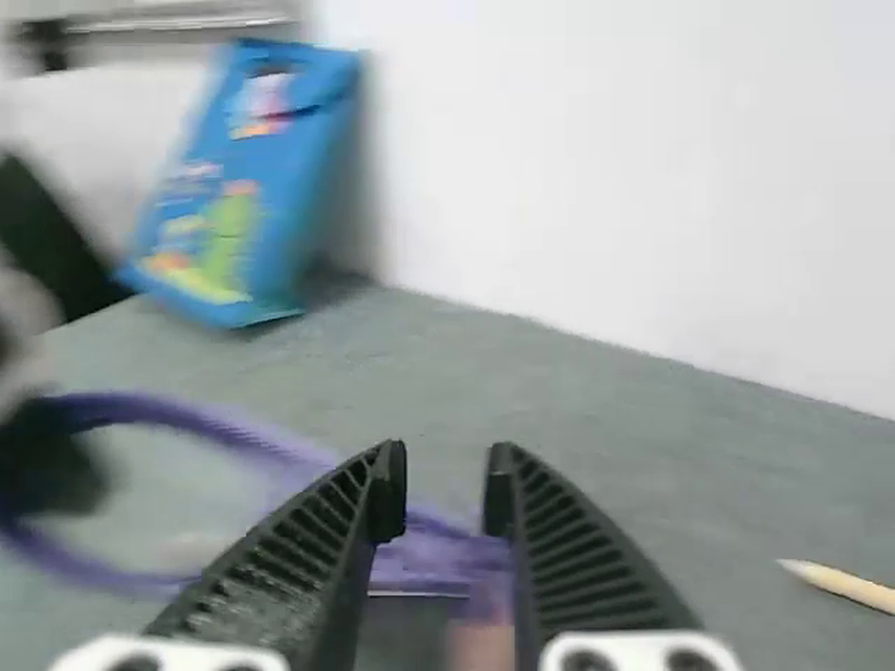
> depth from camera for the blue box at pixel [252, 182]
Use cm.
I'd estimate 56.4 cm.
